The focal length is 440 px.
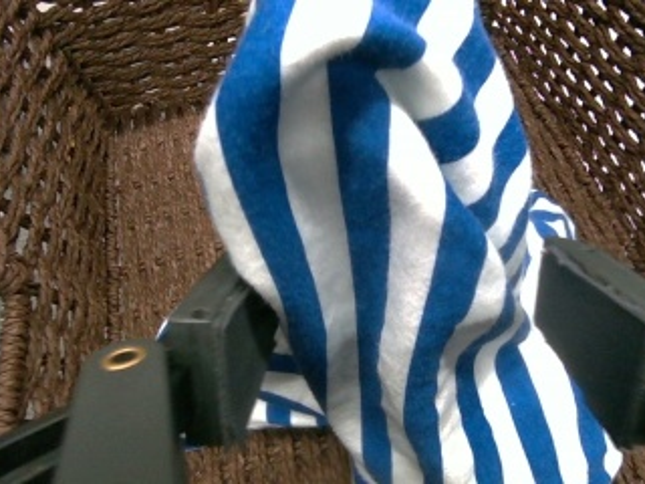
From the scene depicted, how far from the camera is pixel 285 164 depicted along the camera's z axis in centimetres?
6.4

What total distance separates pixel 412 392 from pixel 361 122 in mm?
55

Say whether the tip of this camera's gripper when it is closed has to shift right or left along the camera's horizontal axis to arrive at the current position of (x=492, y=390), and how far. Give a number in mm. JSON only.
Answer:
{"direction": "right", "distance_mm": 26}

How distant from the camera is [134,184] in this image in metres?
0.254

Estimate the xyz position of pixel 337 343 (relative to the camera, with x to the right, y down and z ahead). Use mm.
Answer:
(3, 18, 79)

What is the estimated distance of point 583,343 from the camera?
0.252ft

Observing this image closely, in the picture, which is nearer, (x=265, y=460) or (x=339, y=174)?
(x=339, y=174)

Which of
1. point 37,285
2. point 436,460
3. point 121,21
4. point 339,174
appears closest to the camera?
point 339,174

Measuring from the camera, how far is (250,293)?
0.253 ft

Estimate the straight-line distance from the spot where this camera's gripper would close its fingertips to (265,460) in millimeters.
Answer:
120

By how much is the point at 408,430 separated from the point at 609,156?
0.178 metres

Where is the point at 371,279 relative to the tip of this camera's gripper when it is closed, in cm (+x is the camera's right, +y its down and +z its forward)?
(-1.2, -0.1, -4.1)

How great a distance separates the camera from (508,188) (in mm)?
84

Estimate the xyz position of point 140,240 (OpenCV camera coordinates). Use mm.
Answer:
(-94, -1, 236)

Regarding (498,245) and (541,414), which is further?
(541,414)

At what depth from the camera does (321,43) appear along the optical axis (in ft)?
0.200

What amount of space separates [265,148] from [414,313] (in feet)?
0.113

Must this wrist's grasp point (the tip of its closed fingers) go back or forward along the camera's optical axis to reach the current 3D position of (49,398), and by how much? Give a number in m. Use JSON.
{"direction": "forward", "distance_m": 0.045}

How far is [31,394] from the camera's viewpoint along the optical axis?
151 mm

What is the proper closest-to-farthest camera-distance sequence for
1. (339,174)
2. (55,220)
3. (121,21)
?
1. (339,174)
2. (55,220)
3. (121,21)

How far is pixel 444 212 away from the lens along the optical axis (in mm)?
74

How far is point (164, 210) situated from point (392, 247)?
0.659 ft

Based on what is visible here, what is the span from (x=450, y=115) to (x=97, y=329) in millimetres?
187

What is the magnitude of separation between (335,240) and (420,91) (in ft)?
0.089

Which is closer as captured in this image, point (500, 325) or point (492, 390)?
point (500, 325)

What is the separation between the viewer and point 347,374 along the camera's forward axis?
84 millimetres

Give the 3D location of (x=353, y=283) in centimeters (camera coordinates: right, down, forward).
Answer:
(0.5, 0.7, 7.2)
